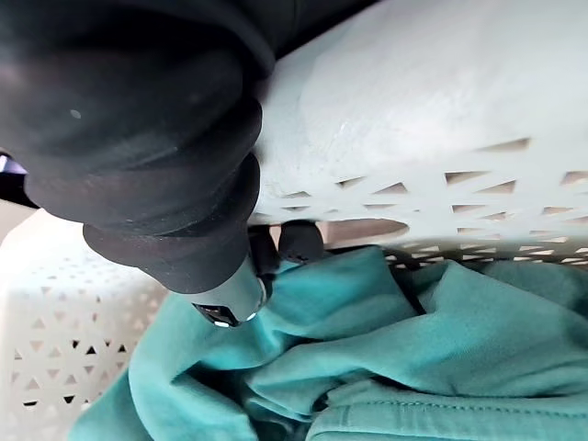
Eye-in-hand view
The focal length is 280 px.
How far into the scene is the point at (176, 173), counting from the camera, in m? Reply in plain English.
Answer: The camera is 0.047 metres from the point at (176, 173).
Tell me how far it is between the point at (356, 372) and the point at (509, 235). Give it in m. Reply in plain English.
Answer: 0.072 metres
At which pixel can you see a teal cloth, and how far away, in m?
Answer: (413, 349), 0.095 metres
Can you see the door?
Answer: No.
